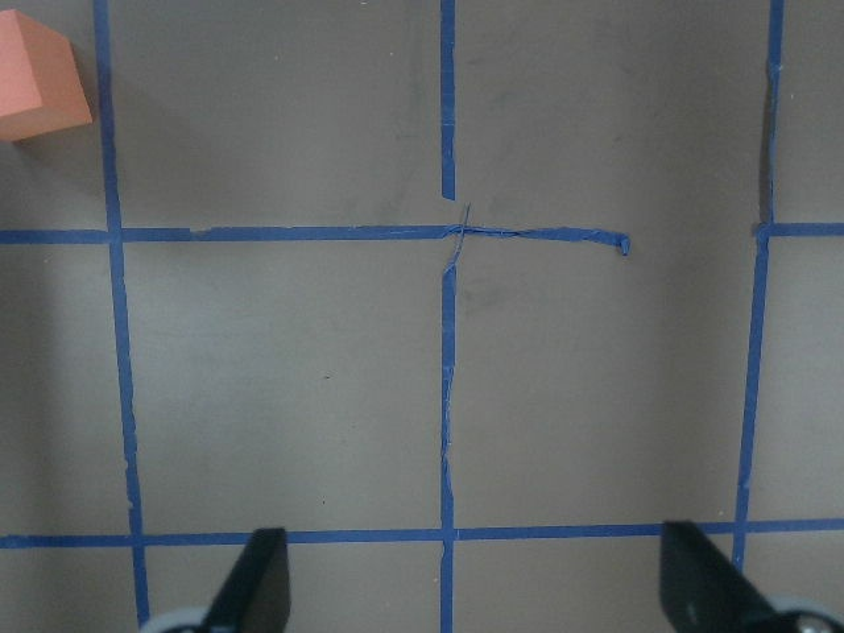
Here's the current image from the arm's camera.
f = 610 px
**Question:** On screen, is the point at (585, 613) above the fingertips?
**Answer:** no

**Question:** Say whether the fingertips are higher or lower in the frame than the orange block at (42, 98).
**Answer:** lower

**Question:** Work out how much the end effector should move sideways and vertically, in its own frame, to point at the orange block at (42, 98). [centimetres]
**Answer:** 25.3 centimetres left; 17.2 centimetres up

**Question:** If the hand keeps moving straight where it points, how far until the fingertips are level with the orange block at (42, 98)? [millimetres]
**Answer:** 236 millimetres

